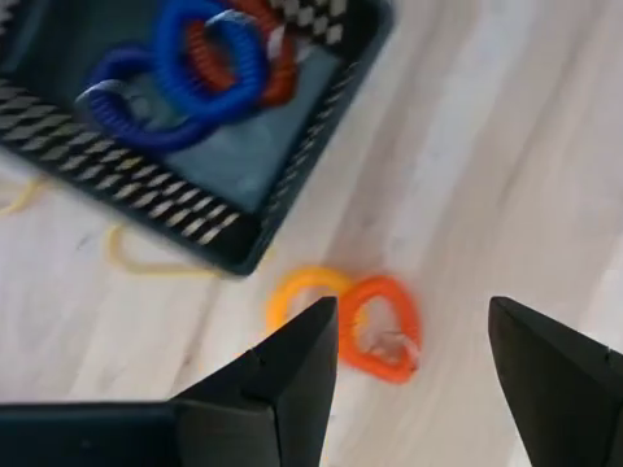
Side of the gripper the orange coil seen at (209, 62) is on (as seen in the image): left
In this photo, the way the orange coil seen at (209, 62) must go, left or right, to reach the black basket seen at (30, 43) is left.
